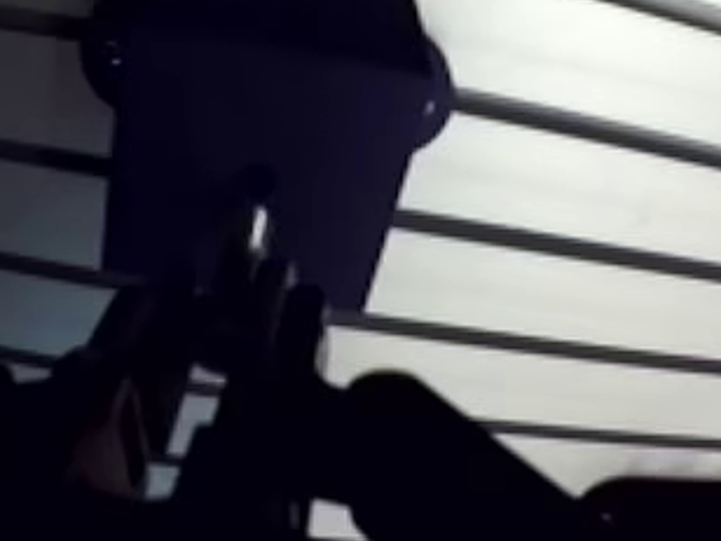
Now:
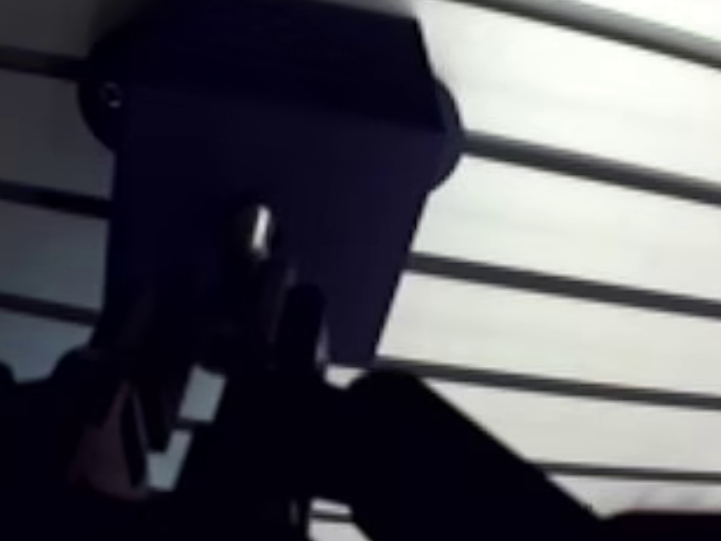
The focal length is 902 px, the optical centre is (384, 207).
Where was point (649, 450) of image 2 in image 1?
[642, 414]
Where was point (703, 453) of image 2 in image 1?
[695, 418]
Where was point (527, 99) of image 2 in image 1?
[517, 58]
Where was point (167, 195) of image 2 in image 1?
[167, 140]
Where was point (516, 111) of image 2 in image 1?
[506, 69]
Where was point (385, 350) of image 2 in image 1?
[372, 308]
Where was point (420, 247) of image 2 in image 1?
[406, 204]
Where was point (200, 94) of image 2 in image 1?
[200, 40]
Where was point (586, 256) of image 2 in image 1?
[577, 215]
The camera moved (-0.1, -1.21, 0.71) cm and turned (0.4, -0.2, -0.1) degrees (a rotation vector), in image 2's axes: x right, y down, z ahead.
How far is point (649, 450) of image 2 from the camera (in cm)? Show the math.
Same point in image 1: (642, 414)
Lens distortion: too large to triangulate
Estimated depth ≈ 38.2 cm
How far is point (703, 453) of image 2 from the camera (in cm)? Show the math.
Same point in image 1: (695, 418)
Lens distortion: too large to triangulate
Estimated depth ≈ 38.7 cm
